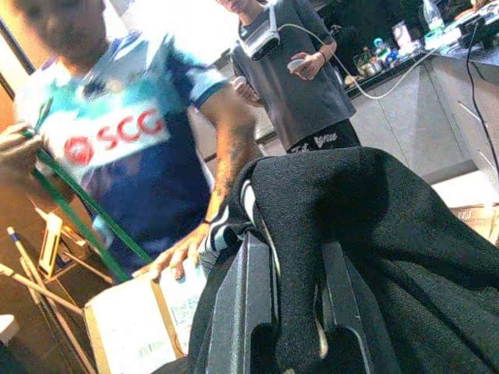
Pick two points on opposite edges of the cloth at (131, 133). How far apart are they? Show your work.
Actual size ≈ 35.1 cm
Endpoints: (80, 184), (202, 64)
Size in pixels = sqrt((202 - 80)^2 + (184 - 64)^2) = 171 px
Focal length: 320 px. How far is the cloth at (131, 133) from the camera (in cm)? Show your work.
Depth = focal length * actual size / size in pixels = 320 * 35.1 / 171 = 65.7 cm
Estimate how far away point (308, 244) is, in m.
0.086
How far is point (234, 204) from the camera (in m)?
0.106
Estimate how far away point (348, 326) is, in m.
0.070
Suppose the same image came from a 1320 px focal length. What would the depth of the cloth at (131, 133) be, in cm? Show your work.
Depth = focal length * actual size / size in pixels = 1320 * 35.1 / 171 = 270.9 cm
